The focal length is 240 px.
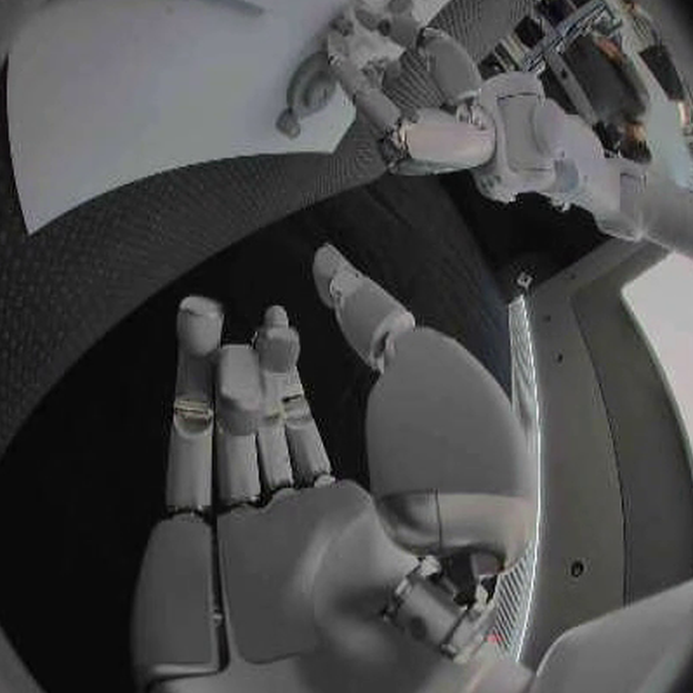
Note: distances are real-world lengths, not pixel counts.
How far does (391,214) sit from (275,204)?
1.21 meters

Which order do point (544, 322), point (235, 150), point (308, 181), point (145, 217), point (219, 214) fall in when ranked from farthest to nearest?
point (544, 322) > point (308, 181) > point (219, 214) > point (235, 150) > point (145, 217)

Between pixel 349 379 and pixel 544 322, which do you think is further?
pixel 544 322

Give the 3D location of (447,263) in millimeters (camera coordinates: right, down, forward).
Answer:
(807, -533, 1736)

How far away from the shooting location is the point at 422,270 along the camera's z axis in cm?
143.6

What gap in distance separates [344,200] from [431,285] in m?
0.72

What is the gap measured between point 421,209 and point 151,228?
1.90 m

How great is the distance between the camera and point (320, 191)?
452mm

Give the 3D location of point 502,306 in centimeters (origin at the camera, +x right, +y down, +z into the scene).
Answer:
(200.4, -41.0, 261.2)

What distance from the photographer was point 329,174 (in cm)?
41.6

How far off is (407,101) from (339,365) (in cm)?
68.1

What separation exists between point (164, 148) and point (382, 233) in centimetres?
125.8

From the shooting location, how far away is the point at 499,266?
2560 mm

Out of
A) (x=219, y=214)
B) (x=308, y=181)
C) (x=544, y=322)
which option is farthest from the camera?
(x=544, y=322)

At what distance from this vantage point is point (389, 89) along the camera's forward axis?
0.30m

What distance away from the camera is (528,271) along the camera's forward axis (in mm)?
2358

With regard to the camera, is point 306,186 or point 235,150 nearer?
point 235,150

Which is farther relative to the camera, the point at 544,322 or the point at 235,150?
the point at 544,322

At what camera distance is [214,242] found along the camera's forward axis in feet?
0.91

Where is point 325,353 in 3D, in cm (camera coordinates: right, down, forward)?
(-7.3, 1.9, 82.8)

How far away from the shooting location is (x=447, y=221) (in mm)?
2022

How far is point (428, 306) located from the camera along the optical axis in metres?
1.36

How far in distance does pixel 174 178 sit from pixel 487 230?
3.12m
